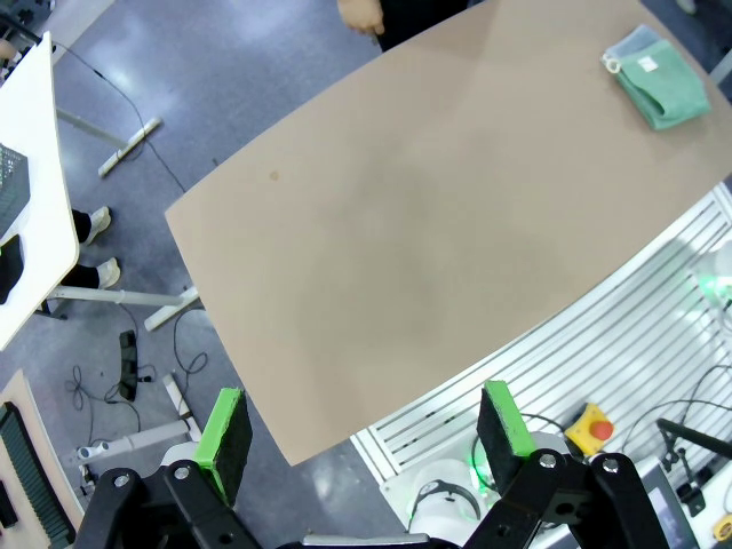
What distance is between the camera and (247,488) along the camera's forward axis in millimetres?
1667

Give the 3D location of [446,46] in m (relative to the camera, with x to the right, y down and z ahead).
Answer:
(0.165, -0.477, 0.737)

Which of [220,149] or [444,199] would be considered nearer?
[444,199]

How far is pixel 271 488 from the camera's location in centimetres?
164.5

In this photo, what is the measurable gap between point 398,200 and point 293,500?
1462 millimetres

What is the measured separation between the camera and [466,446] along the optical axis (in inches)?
30.79

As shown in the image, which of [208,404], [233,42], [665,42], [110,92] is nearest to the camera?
[665,42]

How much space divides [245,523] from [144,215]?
159.8 centimetres

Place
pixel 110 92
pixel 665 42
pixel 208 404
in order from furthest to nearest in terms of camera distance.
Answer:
1. pixel 110 92
2. pixel 208 404
3. pixel 665 42

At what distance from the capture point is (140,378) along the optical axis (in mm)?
1830

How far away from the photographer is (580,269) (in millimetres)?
645

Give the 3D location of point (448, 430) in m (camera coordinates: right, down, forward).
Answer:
(0.170, 0.302, 0.797)

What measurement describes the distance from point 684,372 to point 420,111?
0.78 meters

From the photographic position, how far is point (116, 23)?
2227 mm

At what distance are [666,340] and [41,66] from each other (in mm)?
2143

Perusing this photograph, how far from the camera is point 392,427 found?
82.1 cm

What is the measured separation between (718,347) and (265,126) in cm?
189.6

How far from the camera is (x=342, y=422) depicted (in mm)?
706

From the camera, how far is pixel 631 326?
736mm

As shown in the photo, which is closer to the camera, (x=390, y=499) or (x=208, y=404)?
(x=390, y=499)

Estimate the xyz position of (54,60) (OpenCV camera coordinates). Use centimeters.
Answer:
(-256.6, -183.2, 236.1)

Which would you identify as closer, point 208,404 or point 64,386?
point 208,404

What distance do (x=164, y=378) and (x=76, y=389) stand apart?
2.410 feet
